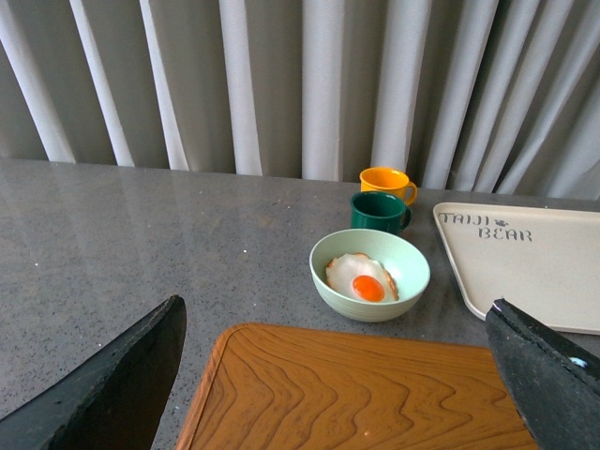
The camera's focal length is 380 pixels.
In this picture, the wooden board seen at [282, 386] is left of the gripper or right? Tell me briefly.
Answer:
From what I can see, left.
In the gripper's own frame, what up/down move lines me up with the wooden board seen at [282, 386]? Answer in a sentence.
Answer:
The gripper should go 21.3 centimeters down.
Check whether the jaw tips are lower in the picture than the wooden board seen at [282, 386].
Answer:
No.
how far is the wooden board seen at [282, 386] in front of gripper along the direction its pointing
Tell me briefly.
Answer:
Around 13.7 centimeters forward.
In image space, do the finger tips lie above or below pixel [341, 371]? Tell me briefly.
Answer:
The finger tips appear above pixel [341, 371] in the picture.
